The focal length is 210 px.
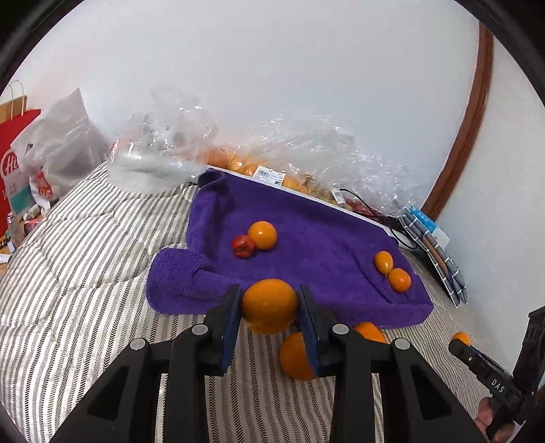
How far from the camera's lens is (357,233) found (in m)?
0.366

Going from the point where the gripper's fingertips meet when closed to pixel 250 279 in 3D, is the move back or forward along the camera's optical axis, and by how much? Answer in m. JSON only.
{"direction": "forward", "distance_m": 0.074}

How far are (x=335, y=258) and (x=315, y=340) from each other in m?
0.232

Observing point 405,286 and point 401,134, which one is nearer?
point 405,286

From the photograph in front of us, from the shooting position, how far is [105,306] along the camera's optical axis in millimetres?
124

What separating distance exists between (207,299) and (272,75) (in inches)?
17.97

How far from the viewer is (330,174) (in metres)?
0.445

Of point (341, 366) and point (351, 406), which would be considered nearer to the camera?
point (351, 406)

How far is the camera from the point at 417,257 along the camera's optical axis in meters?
0.461

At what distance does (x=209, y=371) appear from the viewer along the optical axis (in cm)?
6.4

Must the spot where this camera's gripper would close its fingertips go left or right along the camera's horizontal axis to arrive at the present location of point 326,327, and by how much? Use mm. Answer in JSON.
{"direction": "right", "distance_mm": 24}

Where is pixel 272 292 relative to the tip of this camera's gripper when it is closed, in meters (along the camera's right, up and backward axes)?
(0.002, 0.006, 0.024)

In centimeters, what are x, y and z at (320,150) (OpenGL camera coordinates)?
(11.8, 20.1, -45.0)

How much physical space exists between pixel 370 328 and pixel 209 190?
0.231 m

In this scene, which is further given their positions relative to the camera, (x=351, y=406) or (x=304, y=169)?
(x=304, y=169)

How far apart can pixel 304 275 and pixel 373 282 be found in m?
0.119

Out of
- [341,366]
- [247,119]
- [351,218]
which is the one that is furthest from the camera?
[247,119]

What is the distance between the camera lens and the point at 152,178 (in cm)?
20.8

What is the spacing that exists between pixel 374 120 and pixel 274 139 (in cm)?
28.6

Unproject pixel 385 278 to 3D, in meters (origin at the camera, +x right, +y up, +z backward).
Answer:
(0.183, -0.065, -0.289)

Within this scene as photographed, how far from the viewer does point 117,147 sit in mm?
173

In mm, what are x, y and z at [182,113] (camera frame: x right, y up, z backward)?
(-114, 162, -224)

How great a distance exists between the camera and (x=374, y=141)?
48.2cm

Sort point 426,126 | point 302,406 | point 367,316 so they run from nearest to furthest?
1. point 302,406
2. point 367,316
3. point 426,126

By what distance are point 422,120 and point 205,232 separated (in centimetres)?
69.4

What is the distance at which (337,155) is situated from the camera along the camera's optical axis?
0.456 meters

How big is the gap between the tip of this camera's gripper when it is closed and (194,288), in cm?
5.6
